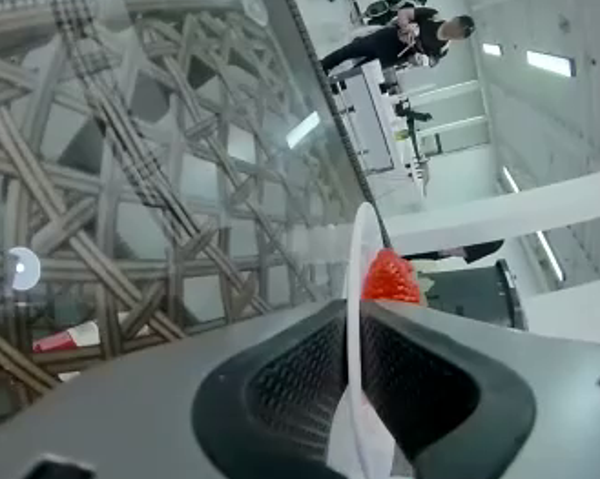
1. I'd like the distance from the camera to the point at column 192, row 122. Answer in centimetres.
About 12.5cm.
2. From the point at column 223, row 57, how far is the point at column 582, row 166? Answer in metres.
Close to 3.847m.
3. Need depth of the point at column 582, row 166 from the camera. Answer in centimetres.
Close to 209.0cm.
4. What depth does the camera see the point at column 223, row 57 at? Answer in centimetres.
The point at column 223, row 57 sits about 14.1cm away.
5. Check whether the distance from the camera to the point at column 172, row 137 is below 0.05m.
No.
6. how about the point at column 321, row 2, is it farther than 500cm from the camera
No.
